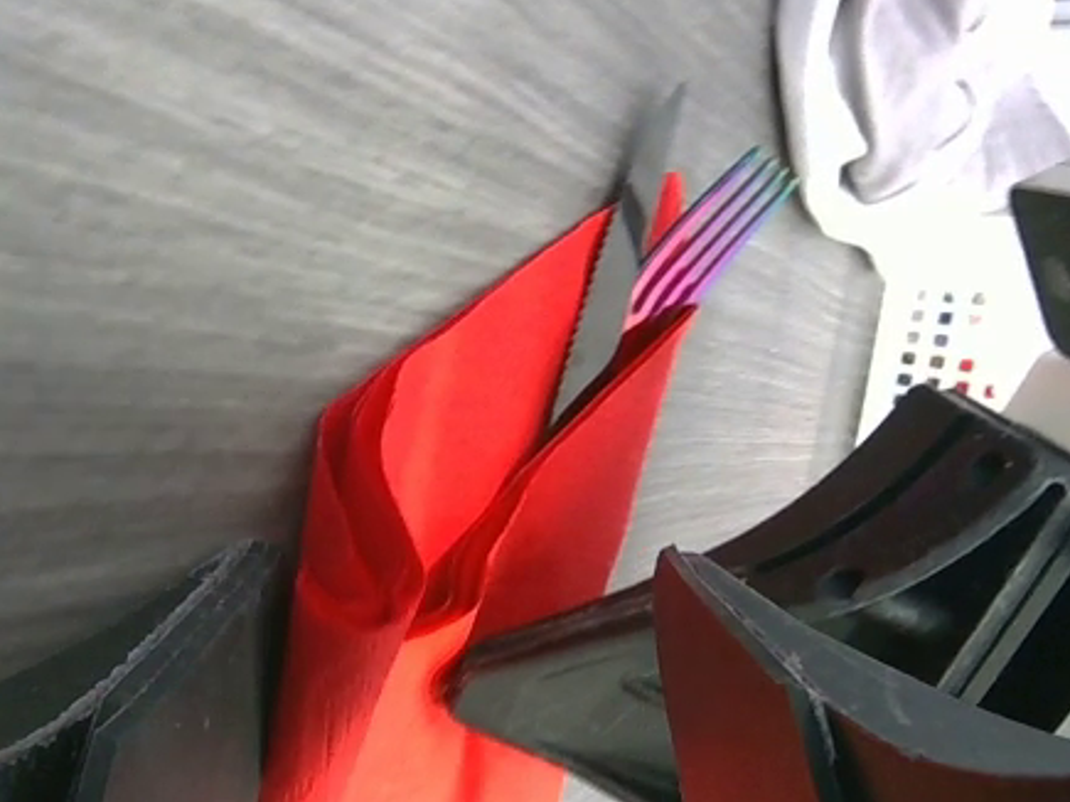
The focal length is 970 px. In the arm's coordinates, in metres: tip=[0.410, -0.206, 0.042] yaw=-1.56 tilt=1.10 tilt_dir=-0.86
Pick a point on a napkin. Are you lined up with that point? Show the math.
Napkin: at (461, 527)
Spot straight below the gripper: (428, 561)
Offset right in the image ≈ 0.039 m
Offset up in the image ≈ -0.009 m, ignoring height (the point only appears above the landing spot because of the viewpoint)
Image right, in the arm's axes = (cos(yaw), sin(yaw)) = (cos(-1.56), sin(-1.56)) = (0.011, -1.000)
Image up, in the arm's axes = (-sin(yaw), cos(yaw)) = (1.000, 0.011)
Move = offset right × image right + offset up × image up = 0.039 × (0.011, -1.000) + (-0.009) × (1.000, 0.011) = (-0.009, -0.039) m
New position = tip + move = (0.410, -0.206) + (-0.009, -0.039) = (0.401, -0.245) m
Length of the move = √((-0.009)² + (-0.039)²) = 0.040 m
Lined up (within 0.02 m)? 0.040 ≥ 0.02, so no
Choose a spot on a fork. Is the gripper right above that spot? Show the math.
Fork: at (756, 188)
Spot straight below the gripper: (428, 561)
Offset right in the image ≈ 0.130 m
Offset up in the image ≈ 0.058 m
Image right, in the arm's axes = (cos(yaw), sin(yaw)) = (cos(-1.56), sin(-1.56)) = (0.011, -1.000)
Image up, in the arm's axes = (-sin(yaw), cos(yaw)) = (1.000, 0.011)
Move = offset right × image right + offset up × image up = 0.130 × (0.011, -1.000) + 0.058 × (1.000, 0.011) = (0.059, -0.129) m
New position = tip + move = (0.410, -0.206) + (0.059, -0.129) = (0.469, -0.335) m
Length of the move = √(0.059² + (-0.129)²) = 0.142 m
Lined up (within 0.02 m)? 0.142 ≥ 0.02, so no
